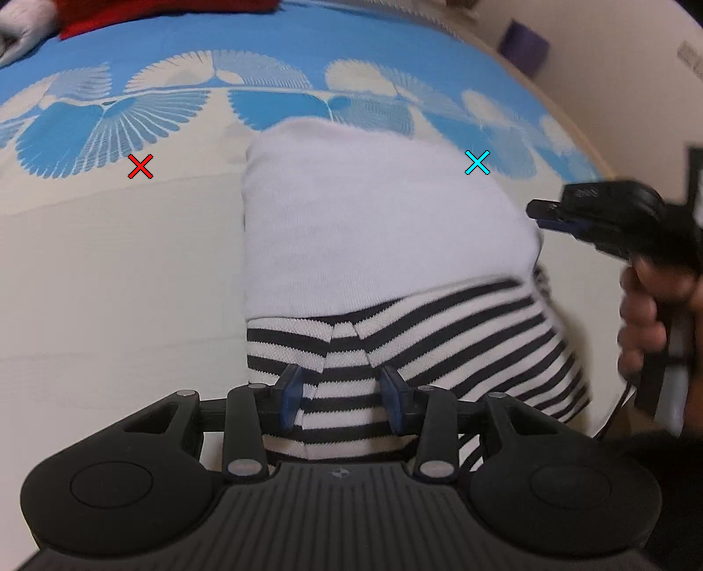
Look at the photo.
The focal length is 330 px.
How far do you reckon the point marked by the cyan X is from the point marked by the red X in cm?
~45.3 centimetres
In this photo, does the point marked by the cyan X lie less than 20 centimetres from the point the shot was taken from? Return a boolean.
false
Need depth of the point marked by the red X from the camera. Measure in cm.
~26.3 centimetres
